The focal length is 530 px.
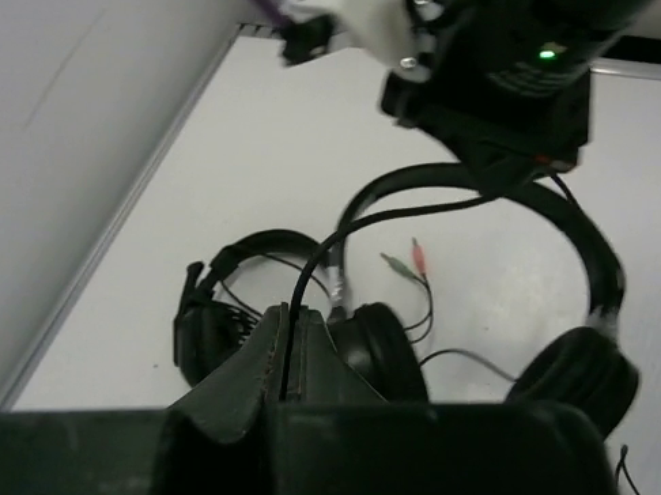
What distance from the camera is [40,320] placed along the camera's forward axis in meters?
0.668

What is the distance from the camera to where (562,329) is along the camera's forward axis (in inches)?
18.57

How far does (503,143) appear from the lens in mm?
261

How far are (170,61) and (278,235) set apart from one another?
1.195ft

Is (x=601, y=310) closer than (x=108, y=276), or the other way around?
(x=601, y=310)

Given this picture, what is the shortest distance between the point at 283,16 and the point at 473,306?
345 mm

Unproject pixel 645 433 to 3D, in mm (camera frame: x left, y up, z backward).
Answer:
(-248, -147, -420)

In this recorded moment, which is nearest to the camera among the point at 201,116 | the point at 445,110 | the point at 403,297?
the point at 445,110

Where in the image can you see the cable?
[318, 257]

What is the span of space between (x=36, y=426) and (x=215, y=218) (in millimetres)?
619

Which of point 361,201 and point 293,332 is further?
point 361,201

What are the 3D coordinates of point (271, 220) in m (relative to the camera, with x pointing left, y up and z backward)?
(0.068, 0.030, -0.614)

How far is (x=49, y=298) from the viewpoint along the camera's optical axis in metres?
0.675

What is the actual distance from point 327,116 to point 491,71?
444 mm

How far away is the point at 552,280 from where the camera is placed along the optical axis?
1.620 feet

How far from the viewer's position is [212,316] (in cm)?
50.0

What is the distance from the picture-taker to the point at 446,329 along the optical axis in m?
0.501

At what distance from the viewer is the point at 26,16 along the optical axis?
22.22 inches
